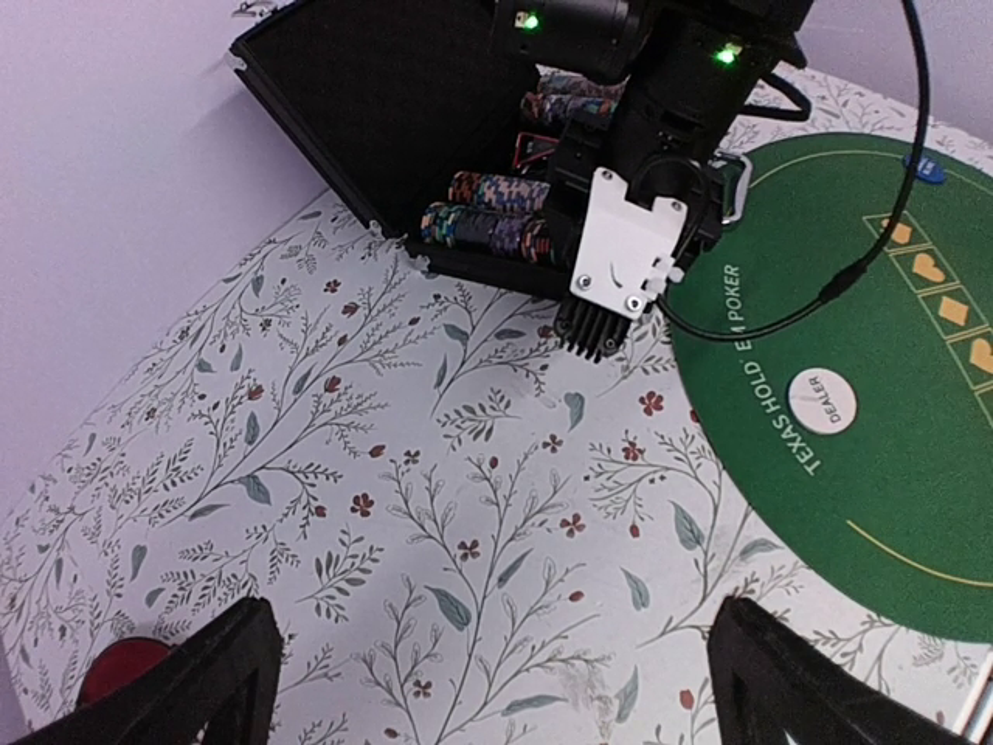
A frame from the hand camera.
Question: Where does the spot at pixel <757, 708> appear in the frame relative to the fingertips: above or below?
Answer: below

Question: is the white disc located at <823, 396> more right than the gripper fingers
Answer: yes

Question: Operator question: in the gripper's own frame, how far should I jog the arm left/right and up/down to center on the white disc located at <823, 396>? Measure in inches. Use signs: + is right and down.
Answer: 8.3, 2.3

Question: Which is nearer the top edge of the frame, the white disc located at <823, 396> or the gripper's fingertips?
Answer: the white disc located at <823, 396>

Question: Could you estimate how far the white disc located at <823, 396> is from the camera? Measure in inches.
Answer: 11.6

